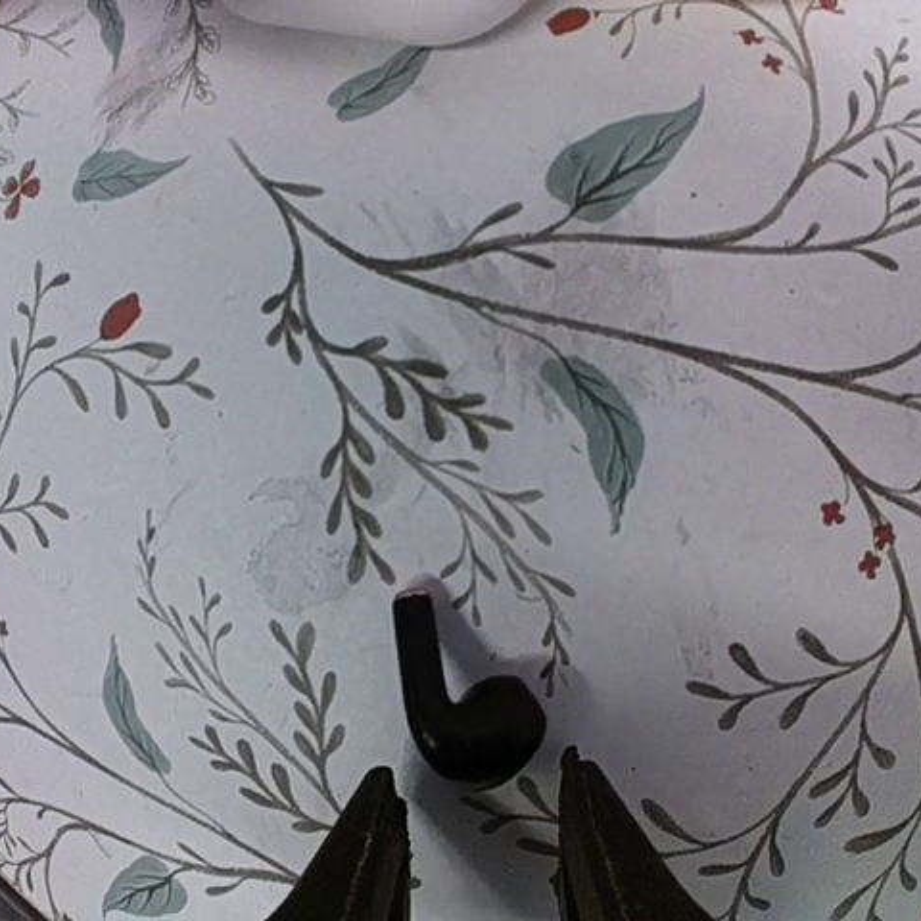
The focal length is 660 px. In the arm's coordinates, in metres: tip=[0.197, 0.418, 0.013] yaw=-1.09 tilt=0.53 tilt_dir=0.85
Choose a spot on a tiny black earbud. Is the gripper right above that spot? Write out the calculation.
Tiny black earbud: at (476, 739)
Going straight down, the gripper lands at: (482, 788)
Gap right in the picture ~ -0.001 m
Gap up in the picture ~ 0.009 m
Picture right, in the arm's axes = (cos(yaw), sin(yaw)) = (cos(-1.09), sin(-1.09)) = (0.462, -0.887)
Picture up, in the arm's axes = (-sin(yaw), cos(yaw)) = (0.887, 0.462)
Move = gap right * picture right + gap up * picture up = -0.001 * (0.462, -0.887) + 0.009 * (0.887, 0.462) = (0.008, 0.005) m
New position = tip + move = (0.197, 0.418) + (0.008, 0.005) = (0.205, 0.423) m
Distance to move = sqrt(0.008**2 + 0.005**2) = 0.009 m
Lined up (within 0.02 m)? 0.009 < 0.02, so yes
